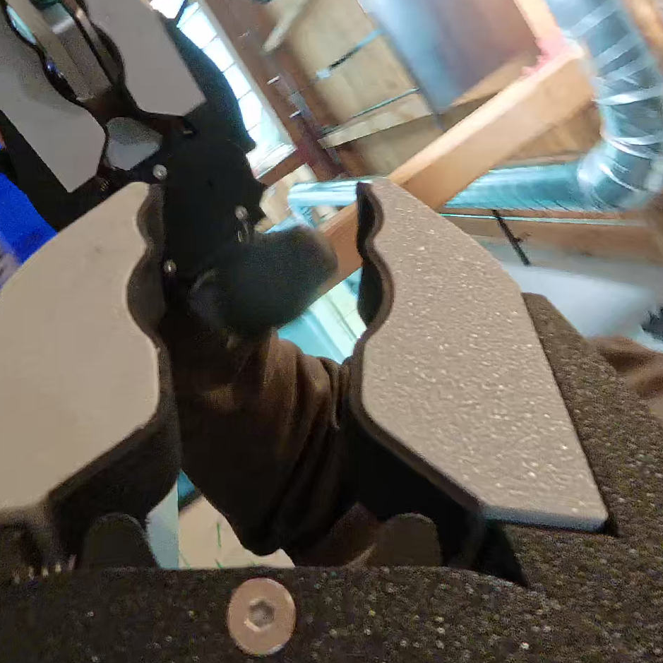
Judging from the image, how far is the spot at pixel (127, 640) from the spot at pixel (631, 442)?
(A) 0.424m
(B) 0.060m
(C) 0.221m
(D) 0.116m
B
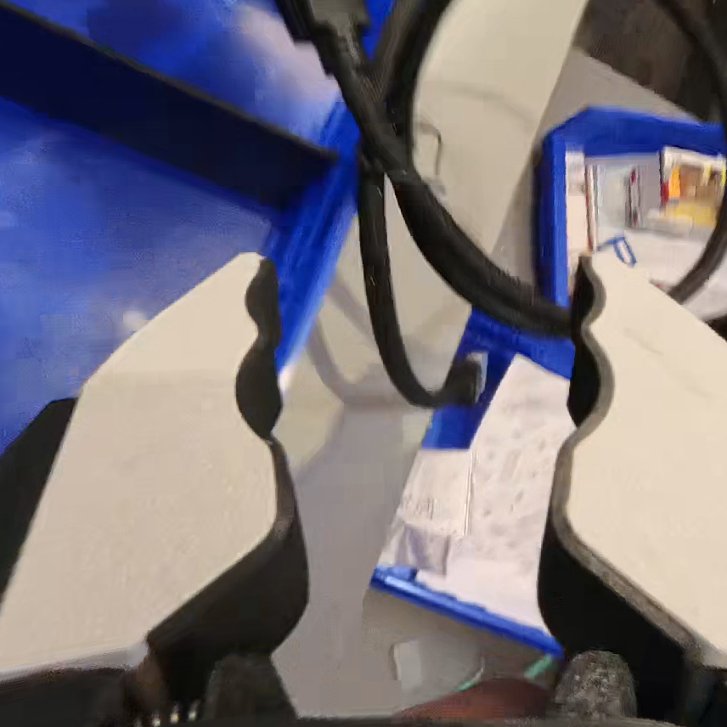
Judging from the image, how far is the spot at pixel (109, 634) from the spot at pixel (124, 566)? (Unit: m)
0.007m.
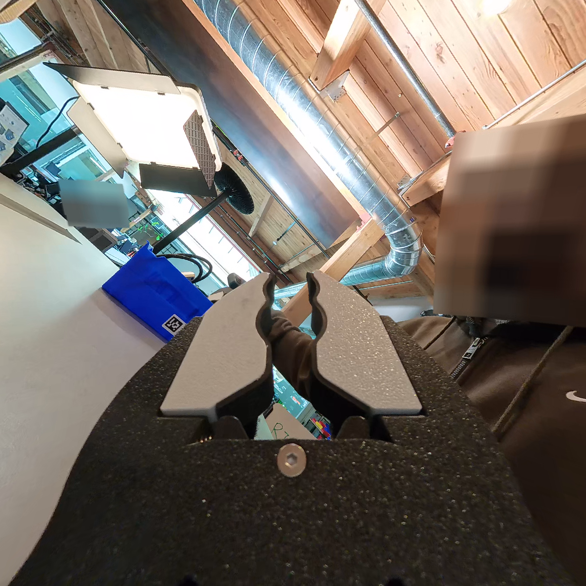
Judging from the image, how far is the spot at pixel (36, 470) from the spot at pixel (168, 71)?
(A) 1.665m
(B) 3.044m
B
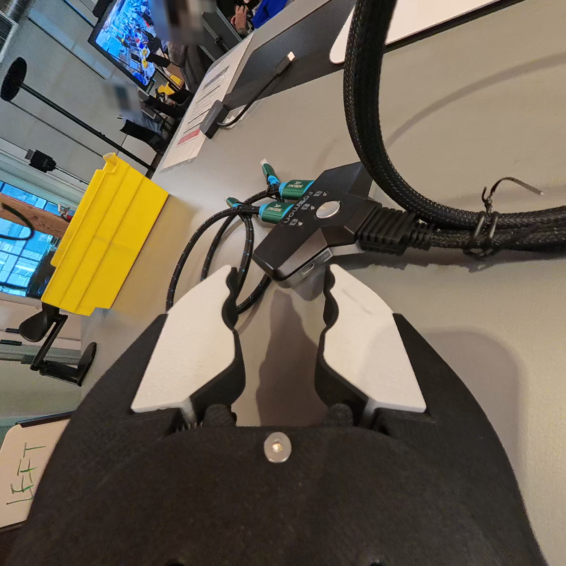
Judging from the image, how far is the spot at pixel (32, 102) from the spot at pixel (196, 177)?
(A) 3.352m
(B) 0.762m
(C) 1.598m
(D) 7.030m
D
